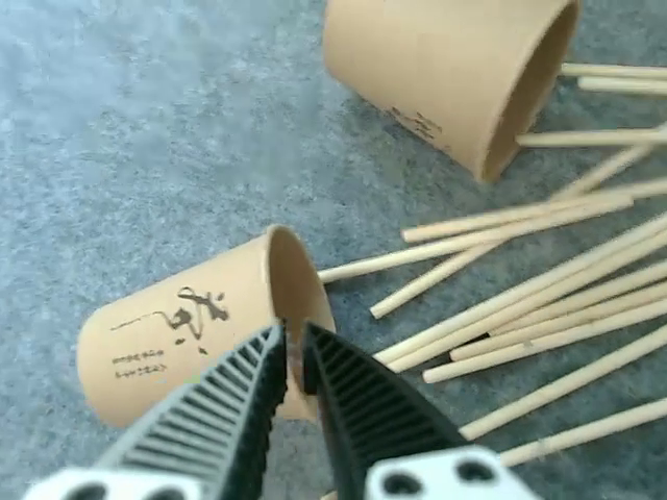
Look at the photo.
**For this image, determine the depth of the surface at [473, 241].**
~19.9 cm

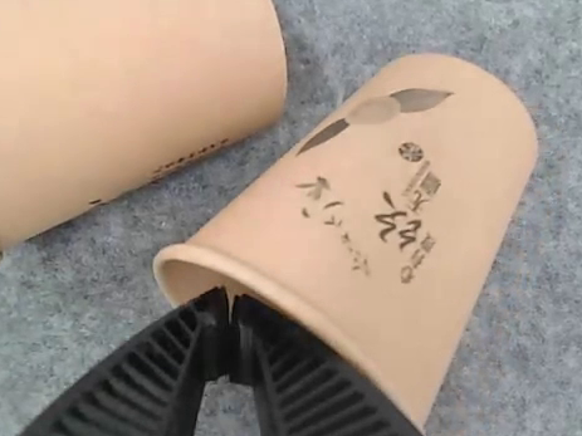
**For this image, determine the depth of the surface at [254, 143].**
~19.2 cm

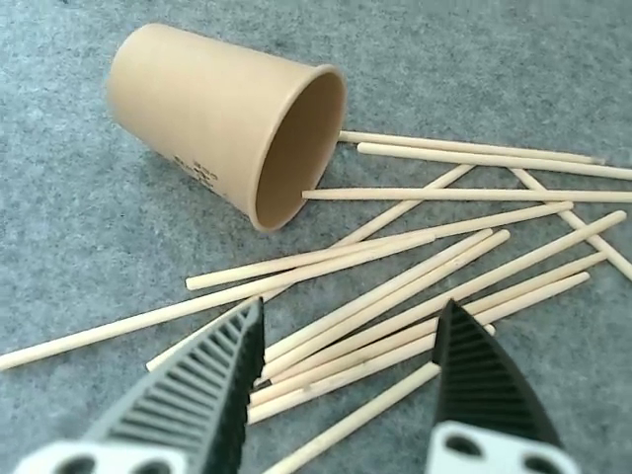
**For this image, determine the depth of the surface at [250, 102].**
~14.3 cm

